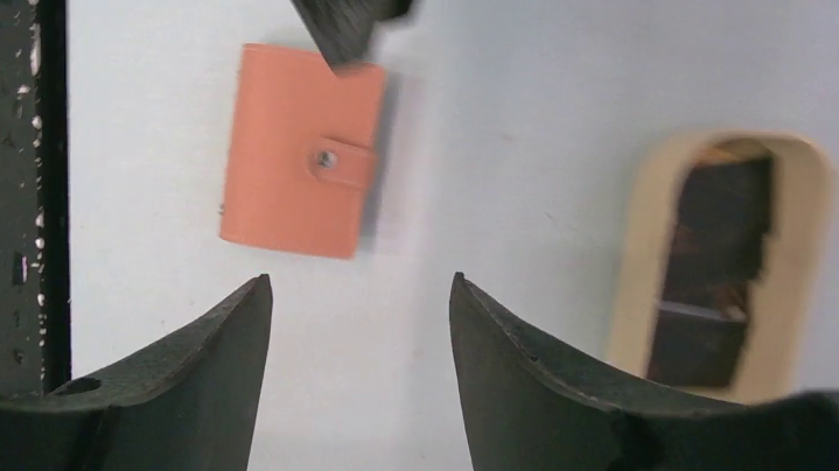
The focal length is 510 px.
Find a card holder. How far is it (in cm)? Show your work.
Location: (303, 160)
Opposite edges: (231, 141), (375, 161)
Size in the image = √((375 − 231)² + (161 − 141)²) = 145 px
Physical size ≈ 7.6 cm
Distance = focal length × physical size ÷ size in the image = 510 × 7.6 ÷ 145 = 26.7 cm
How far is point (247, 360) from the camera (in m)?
0.116
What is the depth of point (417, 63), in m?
0.286
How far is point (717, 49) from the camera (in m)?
0.304
